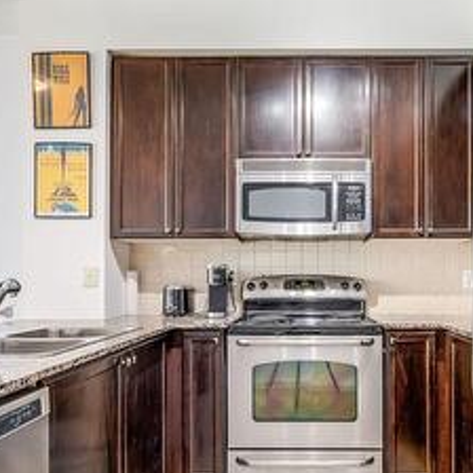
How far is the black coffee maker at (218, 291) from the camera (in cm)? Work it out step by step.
Edge pixels: (220, 264), (220, 318)
Real size ≈ 30.9 cm
Apparent size = 318 - 264 = 54 px
Focal length ≈ 570 px
Depth = focal length * real size / apparent size = 570 * 30.9 / 54 = 326.2 cm
